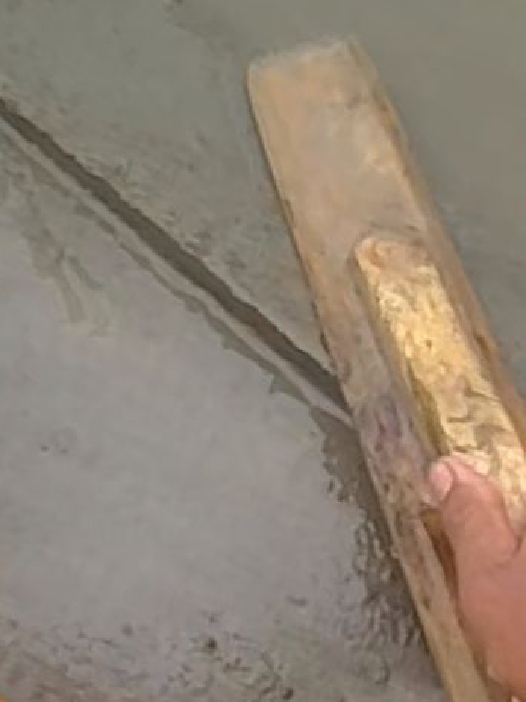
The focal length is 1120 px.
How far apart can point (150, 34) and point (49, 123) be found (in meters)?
0.068

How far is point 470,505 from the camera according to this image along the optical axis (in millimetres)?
407

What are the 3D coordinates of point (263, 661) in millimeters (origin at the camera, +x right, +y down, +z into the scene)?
(0, 141, 499)

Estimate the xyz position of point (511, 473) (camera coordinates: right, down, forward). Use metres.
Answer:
(0.095, 0.047, 0.428)

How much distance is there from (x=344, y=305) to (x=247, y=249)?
55 millimetres

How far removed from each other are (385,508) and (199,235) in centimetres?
15.4

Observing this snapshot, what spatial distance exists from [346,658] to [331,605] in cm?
2.5

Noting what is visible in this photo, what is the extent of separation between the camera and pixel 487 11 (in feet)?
1.979

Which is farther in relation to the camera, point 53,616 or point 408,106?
point 408,106

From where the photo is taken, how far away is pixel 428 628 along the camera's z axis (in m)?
0.457

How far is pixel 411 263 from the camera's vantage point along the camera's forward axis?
0.484 meters

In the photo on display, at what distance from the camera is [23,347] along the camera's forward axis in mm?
547

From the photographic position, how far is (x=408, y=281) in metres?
0.480

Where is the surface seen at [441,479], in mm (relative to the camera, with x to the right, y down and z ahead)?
(68, 49, 425)

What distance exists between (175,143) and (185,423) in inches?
5.21

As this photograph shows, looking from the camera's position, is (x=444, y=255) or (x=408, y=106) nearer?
(x=444, y=255)

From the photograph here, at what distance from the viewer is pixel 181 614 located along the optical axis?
505 mm

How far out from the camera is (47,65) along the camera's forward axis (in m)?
0.550

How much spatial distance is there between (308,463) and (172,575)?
83 mm

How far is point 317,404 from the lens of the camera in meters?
0.533
